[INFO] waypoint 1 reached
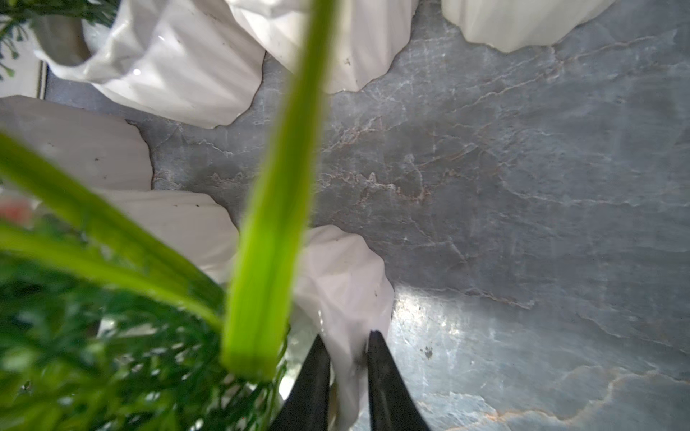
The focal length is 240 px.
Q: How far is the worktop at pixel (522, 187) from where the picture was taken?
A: Around 13.1 centimeters
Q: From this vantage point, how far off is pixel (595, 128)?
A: Around 12.1 centimeters
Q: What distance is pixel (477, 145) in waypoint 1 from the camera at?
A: Around 13.6 centimeters
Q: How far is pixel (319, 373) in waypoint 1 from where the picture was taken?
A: Around 7.2 centimeters
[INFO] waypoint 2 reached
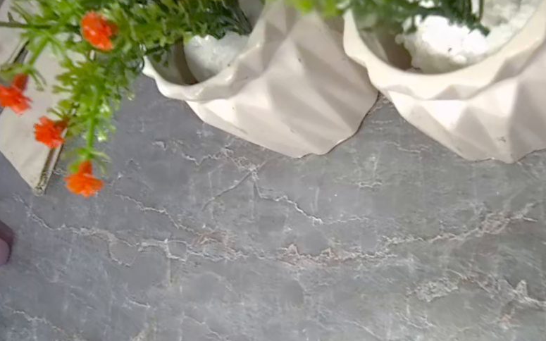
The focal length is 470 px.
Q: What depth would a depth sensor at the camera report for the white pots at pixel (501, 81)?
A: Around 13.7 centimeters
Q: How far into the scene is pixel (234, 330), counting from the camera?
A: Around 27.8 centimeters
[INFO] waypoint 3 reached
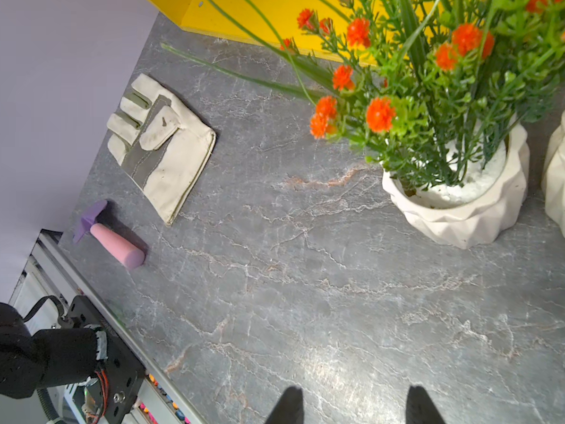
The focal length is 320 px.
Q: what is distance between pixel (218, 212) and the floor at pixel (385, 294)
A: Around 22.6 centimeters
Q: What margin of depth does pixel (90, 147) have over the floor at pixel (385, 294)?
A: Around 39.0 centimeters
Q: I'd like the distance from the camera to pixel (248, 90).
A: Around 42.1 centimeters
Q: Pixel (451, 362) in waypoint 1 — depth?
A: Around 14.8 centimeters
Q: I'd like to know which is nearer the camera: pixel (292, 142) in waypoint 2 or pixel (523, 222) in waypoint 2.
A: Pixel (523, 222) in waypoint 2
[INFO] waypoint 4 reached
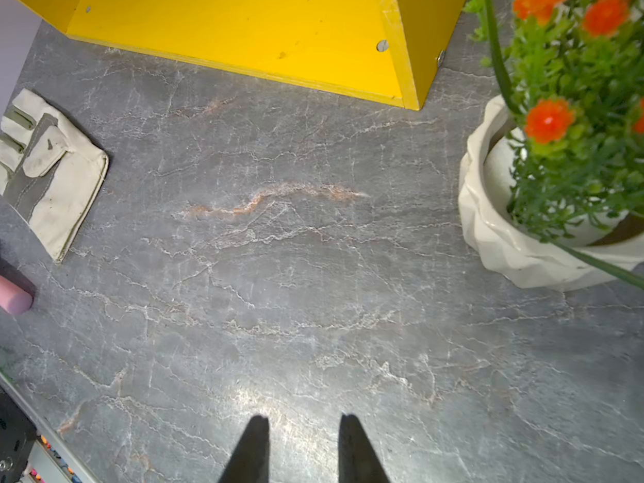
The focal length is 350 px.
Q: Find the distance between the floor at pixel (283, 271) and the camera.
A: Around 27.2 centimeters
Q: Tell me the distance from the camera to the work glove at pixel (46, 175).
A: Around 40.8 centimeters
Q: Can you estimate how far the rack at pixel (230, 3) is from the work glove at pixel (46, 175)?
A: Around 29.8 centimeters
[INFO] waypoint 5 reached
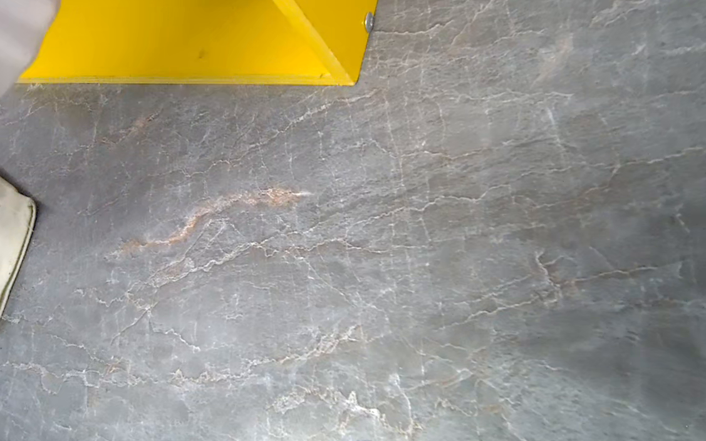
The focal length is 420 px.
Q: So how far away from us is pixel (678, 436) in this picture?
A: Around 17.6 centimeters
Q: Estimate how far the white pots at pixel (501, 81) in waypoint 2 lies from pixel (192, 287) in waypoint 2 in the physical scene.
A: Around 22.5 centimeters
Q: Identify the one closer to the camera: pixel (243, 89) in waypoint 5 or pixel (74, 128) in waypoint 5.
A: Pixel (243, 89) in waypoint 5
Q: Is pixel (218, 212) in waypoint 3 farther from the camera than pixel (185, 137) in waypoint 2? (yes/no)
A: Yes
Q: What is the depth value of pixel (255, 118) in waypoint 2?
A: Around 22.0 centimeters
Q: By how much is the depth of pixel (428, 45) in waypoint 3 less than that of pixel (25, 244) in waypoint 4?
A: 29.2 centimeters
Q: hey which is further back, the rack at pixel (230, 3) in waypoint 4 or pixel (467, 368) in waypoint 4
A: The rack at pixel (230, 3) in waypoint 4
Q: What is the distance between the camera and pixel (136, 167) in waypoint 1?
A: Around 19.9 centimeters
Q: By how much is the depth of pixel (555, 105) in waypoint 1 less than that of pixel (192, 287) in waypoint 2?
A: 18.1 centimeters
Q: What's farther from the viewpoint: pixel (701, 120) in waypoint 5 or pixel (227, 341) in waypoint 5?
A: Pixel (227, 341) in waypoint 5
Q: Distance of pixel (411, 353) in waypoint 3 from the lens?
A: Around 22.5 centimeters
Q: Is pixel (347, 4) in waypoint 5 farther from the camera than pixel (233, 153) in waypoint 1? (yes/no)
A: Yes
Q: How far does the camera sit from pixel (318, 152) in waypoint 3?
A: Around 32.8 centimeters
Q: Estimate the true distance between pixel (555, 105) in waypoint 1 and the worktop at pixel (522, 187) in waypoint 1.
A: Around 4.1 centimeters
